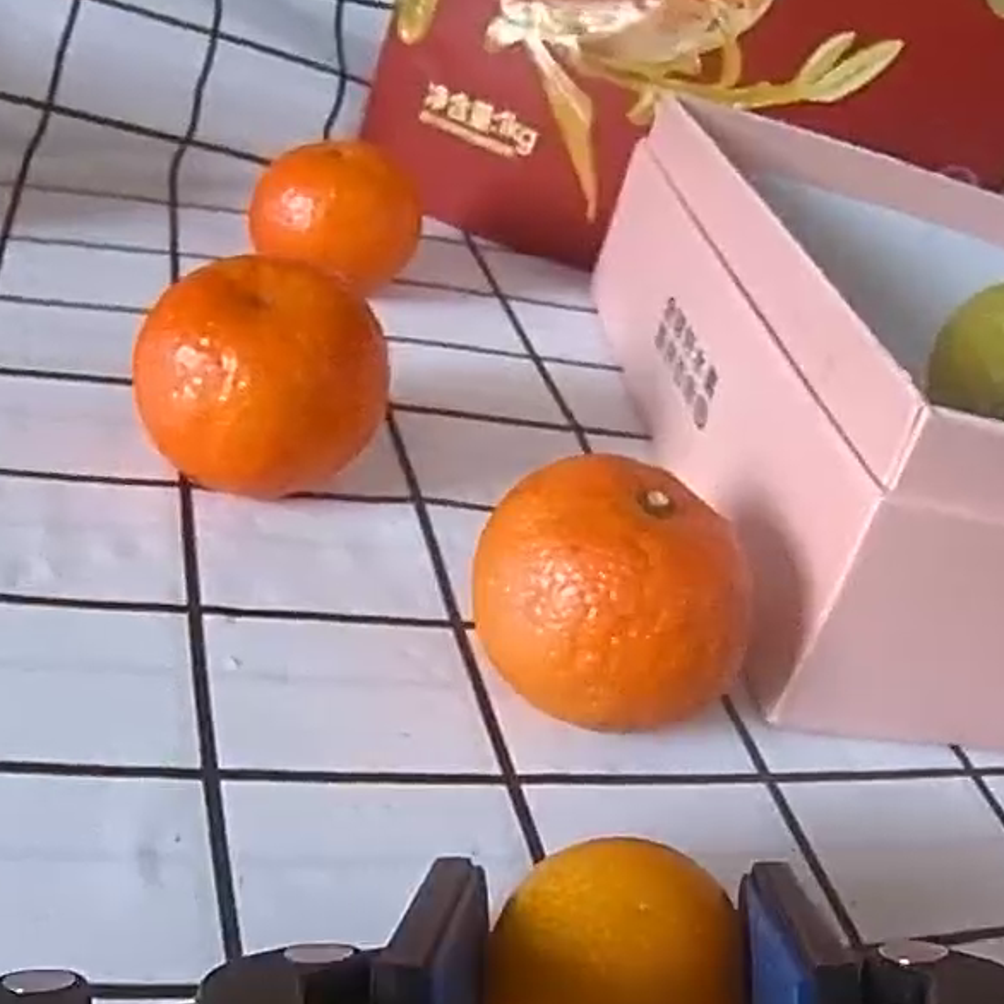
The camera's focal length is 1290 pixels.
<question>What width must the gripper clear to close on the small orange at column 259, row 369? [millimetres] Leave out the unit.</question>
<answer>48</answer>
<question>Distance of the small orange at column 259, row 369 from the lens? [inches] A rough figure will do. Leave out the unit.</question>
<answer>9</answer>
